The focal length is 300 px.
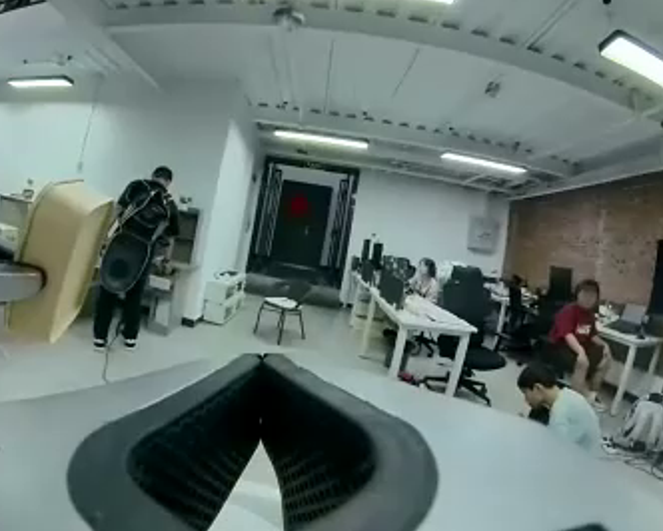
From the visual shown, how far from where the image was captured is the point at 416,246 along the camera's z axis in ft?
17.544

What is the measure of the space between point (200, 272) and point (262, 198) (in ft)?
7.228

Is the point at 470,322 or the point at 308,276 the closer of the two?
the point at 470,322

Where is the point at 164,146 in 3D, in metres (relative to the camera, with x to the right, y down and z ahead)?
(-1.969, -1.396, 3.037)

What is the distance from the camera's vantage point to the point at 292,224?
511.2 cm

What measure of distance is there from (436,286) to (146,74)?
444.6 cm

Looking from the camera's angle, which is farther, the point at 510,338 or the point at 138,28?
the point at 510,338

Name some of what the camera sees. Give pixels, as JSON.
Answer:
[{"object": "container", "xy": [70, 260]}]

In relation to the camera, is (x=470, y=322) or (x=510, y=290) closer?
(x=470, y=322)

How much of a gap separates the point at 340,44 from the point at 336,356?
318.9 centimetres

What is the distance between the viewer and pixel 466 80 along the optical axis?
8.555ft

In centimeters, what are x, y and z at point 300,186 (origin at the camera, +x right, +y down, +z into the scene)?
(-51.1, -135.6, 507.7)

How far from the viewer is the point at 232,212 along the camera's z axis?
12.863ft

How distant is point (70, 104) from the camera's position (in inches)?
111.90

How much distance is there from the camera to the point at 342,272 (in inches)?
207.01

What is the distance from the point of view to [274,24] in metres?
1.763

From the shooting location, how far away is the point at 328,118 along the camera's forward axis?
12.948ft

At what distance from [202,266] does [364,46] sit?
9.248 ft
